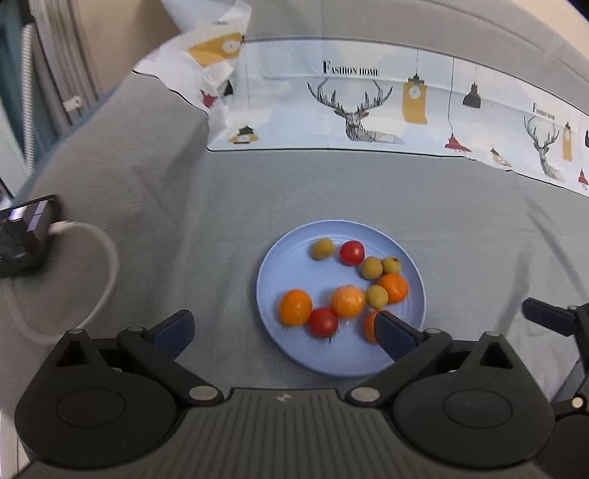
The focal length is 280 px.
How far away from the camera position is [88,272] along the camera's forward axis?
7.00 inches

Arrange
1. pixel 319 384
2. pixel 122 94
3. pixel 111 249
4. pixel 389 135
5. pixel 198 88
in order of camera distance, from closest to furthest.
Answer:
pixel 111 249
pixel 319 384
pixel 122 94
pixel 198 88
pixel 389 135

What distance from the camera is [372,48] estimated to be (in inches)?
18.38

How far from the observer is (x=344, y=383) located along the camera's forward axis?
25.1cm

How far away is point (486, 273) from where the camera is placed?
33.8 cm

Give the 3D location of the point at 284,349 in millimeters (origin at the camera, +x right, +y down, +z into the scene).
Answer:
(-9, 106, 252)

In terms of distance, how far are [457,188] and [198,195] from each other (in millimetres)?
454

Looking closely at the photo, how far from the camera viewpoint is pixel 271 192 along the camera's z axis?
16.50 inches

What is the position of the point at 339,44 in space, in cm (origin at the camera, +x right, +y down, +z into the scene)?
(9.6, -40.7, 46.7)

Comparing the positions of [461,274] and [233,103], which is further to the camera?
[233,103]

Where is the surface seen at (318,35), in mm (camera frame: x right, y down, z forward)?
(53, -421, 454)

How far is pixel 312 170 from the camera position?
452 millimetres

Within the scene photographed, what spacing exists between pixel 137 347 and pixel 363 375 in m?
0.24

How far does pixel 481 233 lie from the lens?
0.39m

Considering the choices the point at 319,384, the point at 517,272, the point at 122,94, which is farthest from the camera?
the point at 517,272

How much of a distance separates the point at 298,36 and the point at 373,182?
34.4cm

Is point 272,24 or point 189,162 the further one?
point 272,24

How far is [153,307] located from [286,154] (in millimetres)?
339

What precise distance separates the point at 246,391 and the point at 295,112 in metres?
0.59

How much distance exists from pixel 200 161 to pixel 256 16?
1.097ft

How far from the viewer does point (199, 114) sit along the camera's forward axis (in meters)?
0.39

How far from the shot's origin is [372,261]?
318 millimetres

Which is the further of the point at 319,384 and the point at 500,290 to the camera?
the point at 500,290
